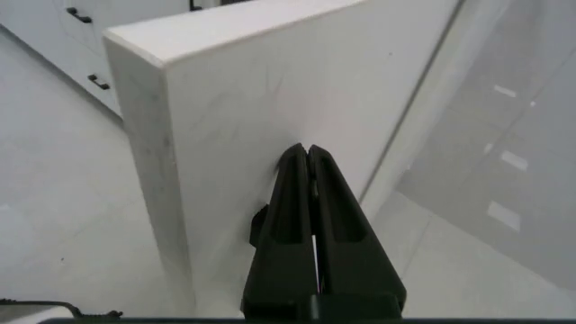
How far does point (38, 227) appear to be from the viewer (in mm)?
793

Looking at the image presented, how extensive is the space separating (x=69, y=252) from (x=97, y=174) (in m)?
0.280

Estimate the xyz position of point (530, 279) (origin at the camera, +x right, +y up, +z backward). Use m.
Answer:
(0.728, -0.346, -0.869)

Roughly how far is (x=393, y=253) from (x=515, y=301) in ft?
1.129

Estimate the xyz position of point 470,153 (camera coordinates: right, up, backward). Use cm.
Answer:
(57.2, 3.1, -90.7)

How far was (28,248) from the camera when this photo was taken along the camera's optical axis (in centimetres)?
74.8

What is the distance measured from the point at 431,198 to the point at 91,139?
124.5 cm

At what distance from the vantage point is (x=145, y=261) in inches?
30.28

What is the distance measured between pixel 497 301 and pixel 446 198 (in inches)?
13.31

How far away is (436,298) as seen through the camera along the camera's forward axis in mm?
790

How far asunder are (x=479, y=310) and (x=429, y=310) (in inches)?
5.70

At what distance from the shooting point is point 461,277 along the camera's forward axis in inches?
33.24

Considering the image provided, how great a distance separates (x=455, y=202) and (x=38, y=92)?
1.690 m

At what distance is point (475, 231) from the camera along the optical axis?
979mm

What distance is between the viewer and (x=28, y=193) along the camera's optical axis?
0.862 meters

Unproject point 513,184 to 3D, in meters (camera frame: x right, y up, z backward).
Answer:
(0.691, -0.065, -0.885)

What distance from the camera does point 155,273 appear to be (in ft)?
2.461

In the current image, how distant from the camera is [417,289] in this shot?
80.2 centimetres
